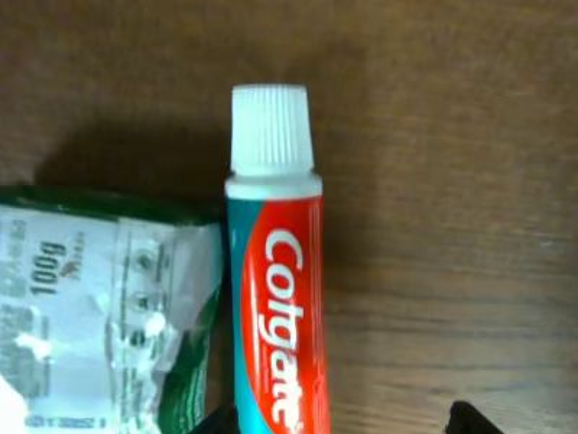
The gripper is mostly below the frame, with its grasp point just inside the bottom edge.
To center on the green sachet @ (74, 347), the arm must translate left.
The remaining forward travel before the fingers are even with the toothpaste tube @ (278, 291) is 0.6 in.
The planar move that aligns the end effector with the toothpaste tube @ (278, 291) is 0.6 in left and 0.9 in up.
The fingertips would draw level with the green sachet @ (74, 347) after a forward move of 0.3 in.
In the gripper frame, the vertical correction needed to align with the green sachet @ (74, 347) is 0.6 in up.
